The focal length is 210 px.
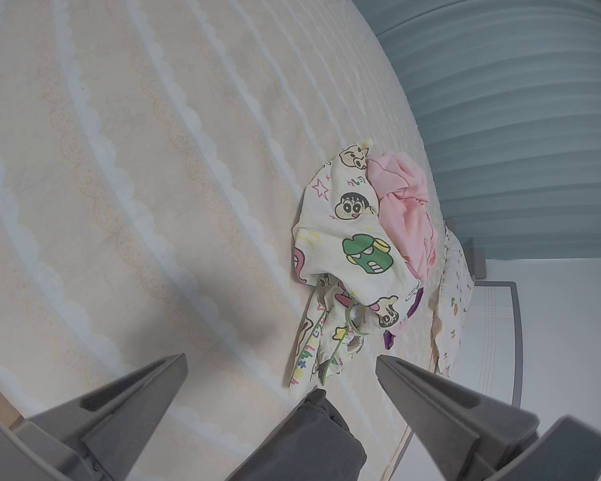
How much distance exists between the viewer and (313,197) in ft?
0.743

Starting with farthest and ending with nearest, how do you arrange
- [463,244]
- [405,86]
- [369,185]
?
[463,244] → [405,86] → [369,185]

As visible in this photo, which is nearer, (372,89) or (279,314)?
(279,314)

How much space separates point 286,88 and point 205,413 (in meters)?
0.370

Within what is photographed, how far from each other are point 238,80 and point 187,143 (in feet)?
0.346

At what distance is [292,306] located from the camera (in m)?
0.213

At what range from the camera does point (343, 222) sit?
0.201 m

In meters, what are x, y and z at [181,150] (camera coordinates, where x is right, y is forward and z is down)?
(-0.092, 0.143, -0.074)

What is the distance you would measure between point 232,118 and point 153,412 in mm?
225

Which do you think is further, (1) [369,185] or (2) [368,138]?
(2) [368,138]

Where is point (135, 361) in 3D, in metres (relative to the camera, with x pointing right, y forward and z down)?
(-0.113, 0.100, 0.082)

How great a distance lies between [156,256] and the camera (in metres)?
0.124

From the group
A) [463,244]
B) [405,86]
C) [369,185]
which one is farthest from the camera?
[463,244]

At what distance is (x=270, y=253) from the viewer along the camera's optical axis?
0.198 m

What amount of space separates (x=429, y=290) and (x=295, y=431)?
710mm

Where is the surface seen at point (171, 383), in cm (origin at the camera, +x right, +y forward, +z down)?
(-5.3, 6.4, 6.0)

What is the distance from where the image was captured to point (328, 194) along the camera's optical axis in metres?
0.239

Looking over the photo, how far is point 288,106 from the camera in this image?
23.7 centimetres

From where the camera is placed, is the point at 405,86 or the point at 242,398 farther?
the point at 405,86

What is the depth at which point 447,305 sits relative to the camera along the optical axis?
69.7cm

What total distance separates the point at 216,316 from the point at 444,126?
1566 millimetres

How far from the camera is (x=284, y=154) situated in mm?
223

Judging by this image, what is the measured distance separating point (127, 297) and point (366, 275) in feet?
0.600
